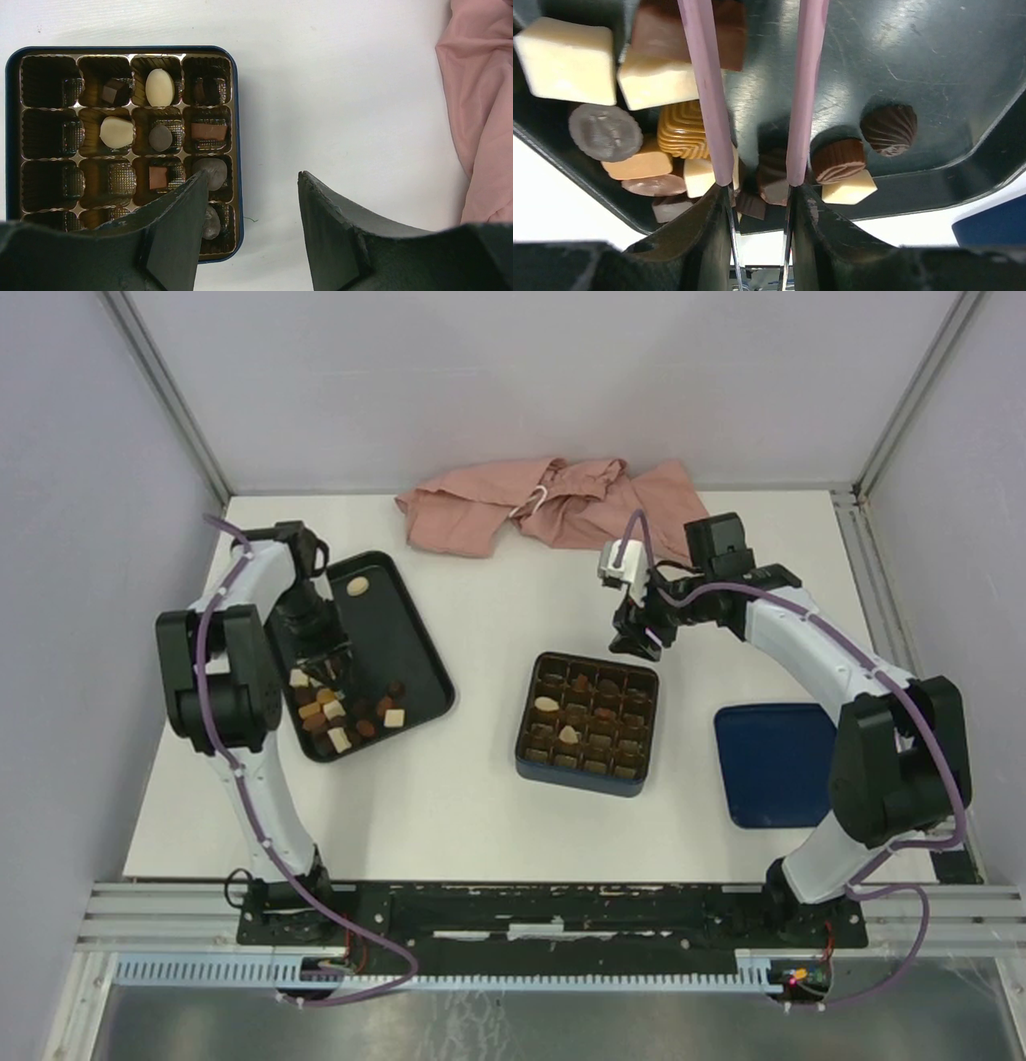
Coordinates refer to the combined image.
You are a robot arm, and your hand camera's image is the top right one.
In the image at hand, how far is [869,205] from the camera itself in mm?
235

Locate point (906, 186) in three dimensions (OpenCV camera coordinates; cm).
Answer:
(9.7, 2.9, 23.7)

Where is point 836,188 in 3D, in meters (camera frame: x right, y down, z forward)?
(0.042, 0.027, 0.209)

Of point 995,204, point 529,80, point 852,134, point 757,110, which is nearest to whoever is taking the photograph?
point 529,80

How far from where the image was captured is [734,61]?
0.355 feet

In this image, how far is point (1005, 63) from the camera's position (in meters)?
0.151

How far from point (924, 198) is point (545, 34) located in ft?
0.770

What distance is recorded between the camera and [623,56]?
0.413ft

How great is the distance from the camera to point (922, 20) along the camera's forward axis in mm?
127

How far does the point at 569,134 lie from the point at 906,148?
0.161 meters

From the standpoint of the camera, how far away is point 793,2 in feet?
0.376

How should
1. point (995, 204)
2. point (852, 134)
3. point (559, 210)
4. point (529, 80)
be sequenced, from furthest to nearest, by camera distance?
1. point (995, 204)
2. point (559, 210)
3. point (852, 134)
4. point (529, 80)

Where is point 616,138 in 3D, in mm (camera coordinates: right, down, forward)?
(-66, -3, 142)

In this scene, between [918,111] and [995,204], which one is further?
[995,204]

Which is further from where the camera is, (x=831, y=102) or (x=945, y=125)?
(x=945, y=125)

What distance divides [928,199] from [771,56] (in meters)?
0.167

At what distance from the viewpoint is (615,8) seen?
10.9cm

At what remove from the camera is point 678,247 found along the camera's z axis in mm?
70

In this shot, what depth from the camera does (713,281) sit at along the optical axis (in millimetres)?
65

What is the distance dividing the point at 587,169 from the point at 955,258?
16.2 centimetres

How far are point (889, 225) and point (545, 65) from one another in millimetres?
314

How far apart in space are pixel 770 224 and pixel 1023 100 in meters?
0.165
